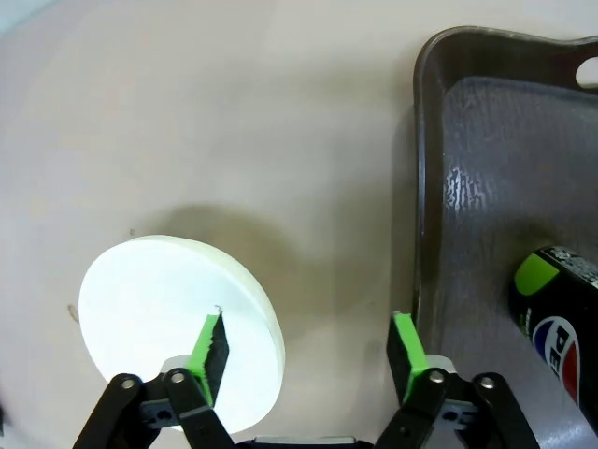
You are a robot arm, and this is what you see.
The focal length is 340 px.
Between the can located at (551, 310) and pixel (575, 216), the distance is 7.4 cm.
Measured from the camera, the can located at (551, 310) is 11.6 cm away.
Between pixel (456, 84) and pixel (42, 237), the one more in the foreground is pixel (456, 84).
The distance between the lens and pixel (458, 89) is 14.6 cm.
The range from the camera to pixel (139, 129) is 17.2 cm.
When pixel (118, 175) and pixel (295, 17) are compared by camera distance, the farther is pixel (118, 175).
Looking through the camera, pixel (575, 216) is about 15.0 cm away.
